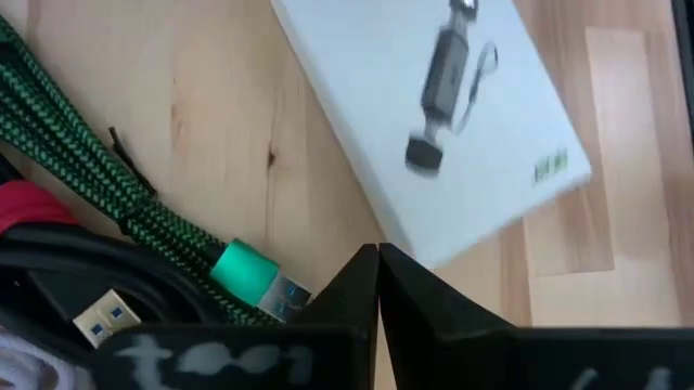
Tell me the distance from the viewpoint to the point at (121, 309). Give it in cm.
9.8 cm.
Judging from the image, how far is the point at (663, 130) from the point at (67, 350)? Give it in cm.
24.6 cm.
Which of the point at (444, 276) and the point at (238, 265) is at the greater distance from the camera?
The point at (444, 276).
